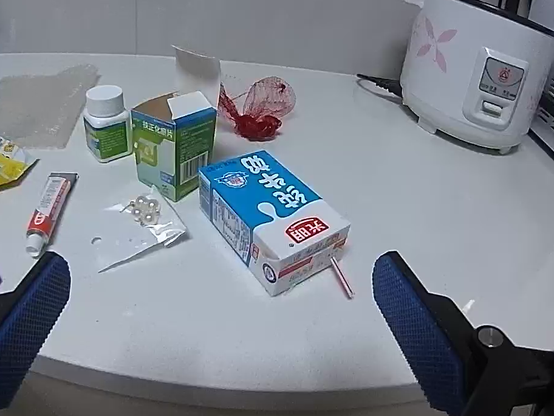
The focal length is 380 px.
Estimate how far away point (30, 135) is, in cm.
38.8
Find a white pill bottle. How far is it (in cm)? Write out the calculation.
Location: (107, 125)
Opposite edges: (102, 84), (109, 161)
Span in pixels = √((109 − 102)² + (161 − 84)²) = 77 px
Real span ≈ 7.5 cm
Depth = focal length × real span / span in pixels = 380 × 7.5 / 77 = 37.0 cm
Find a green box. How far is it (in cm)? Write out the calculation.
Location: (177, 146)
Opposite edges: (173, 94), (176, 201)
Span in pixels = √((176 − 173)² + (201 − 94)²) = 107 px
Real span ≈ 9.0 cm
Depth = focal length × real span / span in pixels = 380 × 9.0 / 107 = 32.0 cm
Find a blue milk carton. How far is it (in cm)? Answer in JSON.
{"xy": [271, 219], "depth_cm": 24.7}
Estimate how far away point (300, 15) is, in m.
0.59
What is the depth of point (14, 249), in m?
0.25
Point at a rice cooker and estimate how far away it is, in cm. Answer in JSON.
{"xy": [478, 73], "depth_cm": 37.8}
